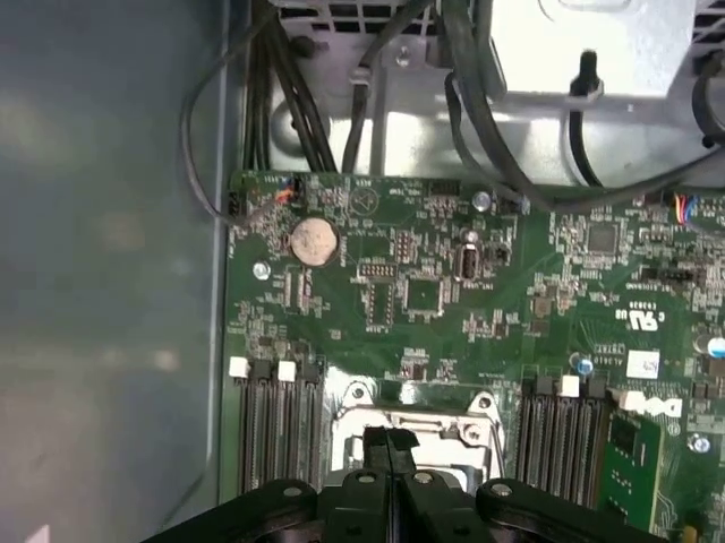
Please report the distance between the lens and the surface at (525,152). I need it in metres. Roughly 0.203 metres
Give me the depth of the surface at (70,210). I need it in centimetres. Roughly 10.5 centimetres
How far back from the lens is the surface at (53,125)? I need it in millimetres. Roughly 99 millimetres
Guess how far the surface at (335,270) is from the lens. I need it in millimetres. Roughly 199 millimetres
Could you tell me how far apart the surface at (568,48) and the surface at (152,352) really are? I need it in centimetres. Roughly 15.0 centimetres
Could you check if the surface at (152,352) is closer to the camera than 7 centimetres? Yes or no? No
